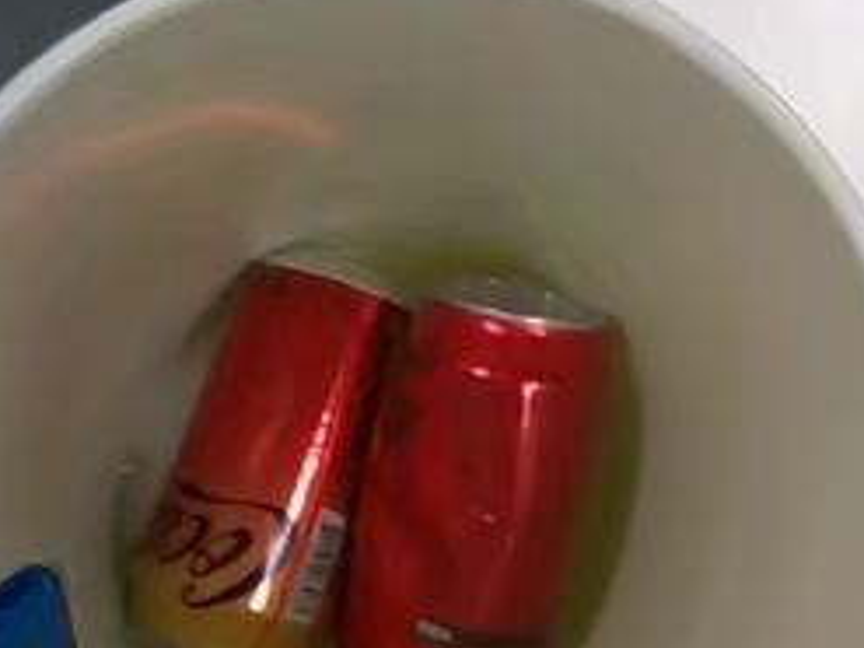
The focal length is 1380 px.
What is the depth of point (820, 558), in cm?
30.7
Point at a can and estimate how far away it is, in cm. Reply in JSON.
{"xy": [480, 464], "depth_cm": 38.4}
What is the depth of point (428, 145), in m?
0.385
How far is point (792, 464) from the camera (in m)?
0.327
